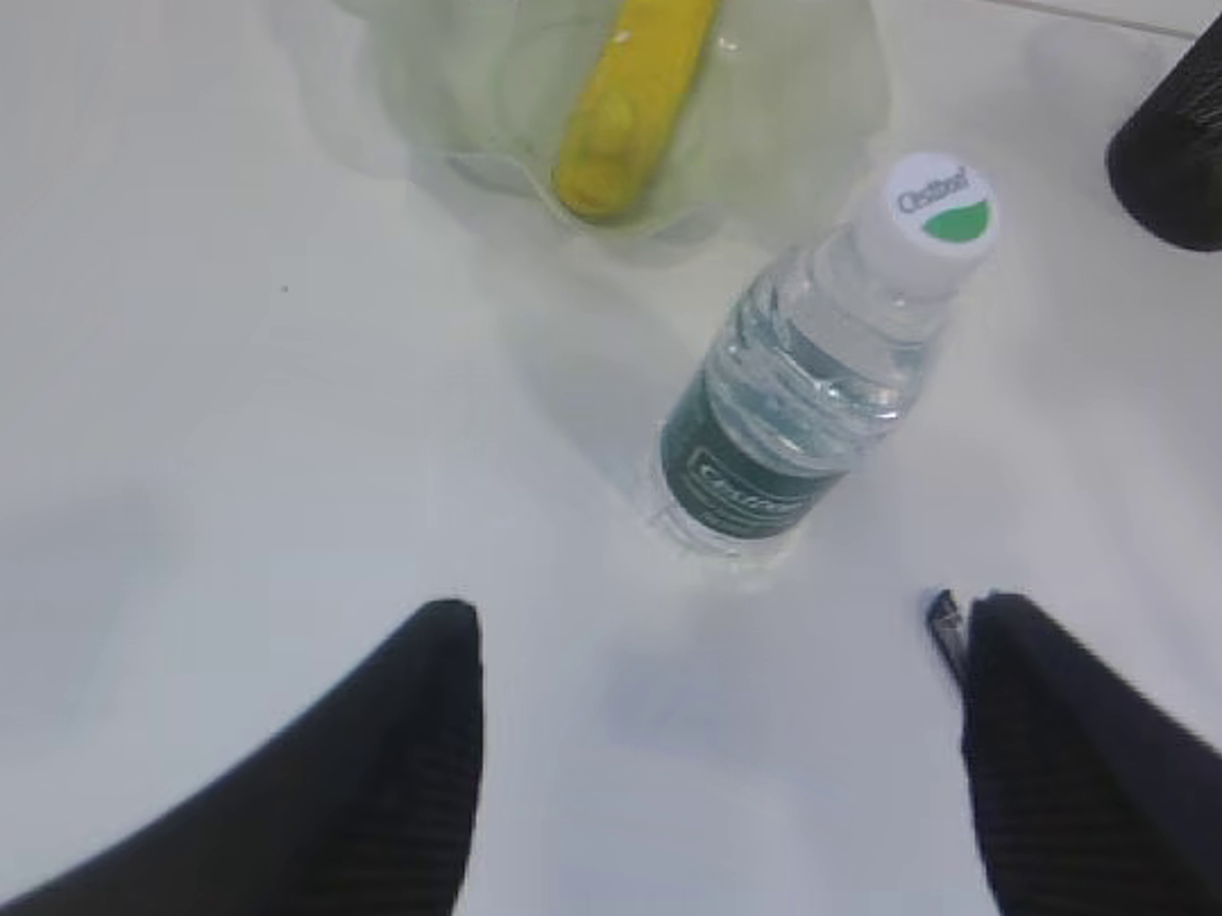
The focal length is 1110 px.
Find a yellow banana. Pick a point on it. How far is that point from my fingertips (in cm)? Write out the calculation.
Where the fingertips would meet: pixel (731, 713), depth: about 12.0 cm
Yellow banana: pixel (622, 123), depth: about 35.8 cm
Forward = object depth - fingertip depth = 35.8 - 12.0 = 23.8 cm
Right of the fingertips: about -3.0 cm
Down from the fingertips: about -11.9 cm
Straight-line distance = sqrt(forward^2 + right^2 + down^2) = sqrt(23.8^2 + (-3.0)^2 + (-11.9)^2) = 26.8 cm
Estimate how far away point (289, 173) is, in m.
0.419
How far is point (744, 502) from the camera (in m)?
0.347
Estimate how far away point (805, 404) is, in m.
0.300
